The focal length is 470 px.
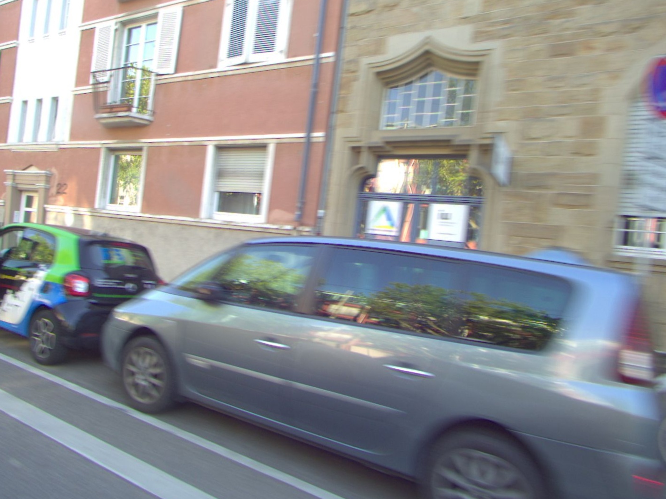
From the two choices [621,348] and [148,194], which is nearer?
[621,348]

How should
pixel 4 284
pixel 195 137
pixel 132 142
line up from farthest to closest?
pixel 132 142, pixel 195 137, pixel 4 284

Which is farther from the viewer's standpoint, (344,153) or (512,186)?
(344,153)

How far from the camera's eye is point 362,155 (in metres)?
8.52

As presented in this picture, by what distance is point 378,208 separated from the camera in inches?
333

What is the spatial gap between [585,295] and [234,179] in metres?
7.91

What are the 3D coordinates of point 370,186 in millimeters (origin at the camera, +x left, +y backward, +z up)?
(-734, -9514, 1217)

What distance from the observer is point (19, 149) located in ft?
42.8

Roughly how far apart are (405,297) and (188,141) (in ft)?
27.0

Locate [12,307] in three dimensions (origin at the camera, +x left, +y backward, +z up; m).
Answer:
(3.82, -5.20, -0.67)

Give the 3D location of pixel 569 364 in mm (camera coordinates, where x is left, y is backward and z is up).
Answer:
(-1290, -2701, -609)

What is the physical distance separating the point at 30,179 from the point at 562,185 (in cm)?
1324

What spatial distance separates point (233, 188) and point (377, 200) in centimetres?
312

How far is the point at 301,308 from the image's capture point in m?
3.40

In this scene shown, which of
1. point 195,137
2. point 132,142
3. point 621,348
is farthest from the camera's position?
point 132,142

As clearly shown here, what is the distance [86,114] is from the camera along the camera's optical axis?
11821 millimetres

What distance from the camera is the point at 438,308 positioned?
2857 mm

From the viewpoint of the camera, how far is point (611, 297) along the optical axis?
8.97ft

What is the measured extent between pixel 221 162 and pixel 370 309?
7586 mm

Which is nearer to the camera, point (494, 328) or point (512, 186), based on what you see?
point (494, 328)

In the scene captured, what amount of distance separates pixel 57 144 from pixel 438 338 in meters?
12.8

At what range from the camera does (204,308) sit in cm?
376

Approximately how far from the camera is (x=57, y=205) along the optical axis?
12.1 meters
